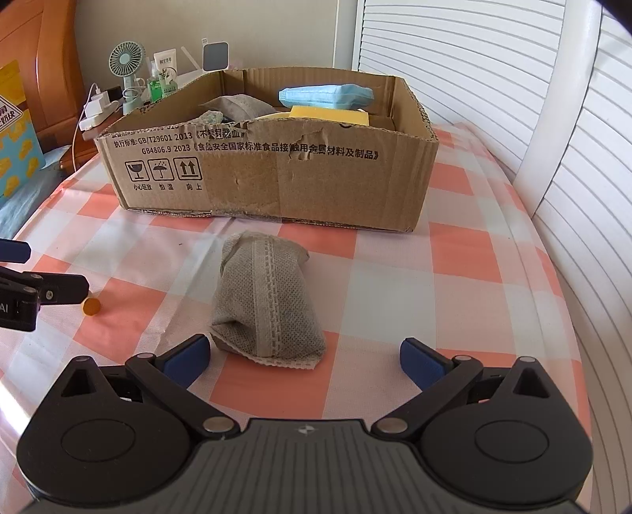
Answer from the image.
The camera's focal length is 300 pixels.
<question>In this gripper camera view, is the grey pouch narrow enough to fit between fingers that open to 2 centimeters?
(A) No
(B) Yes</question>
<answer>(A)</answer>
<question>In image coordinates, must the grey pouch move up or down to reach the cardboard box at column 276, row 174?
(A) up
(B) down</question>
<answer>(A)</answer>
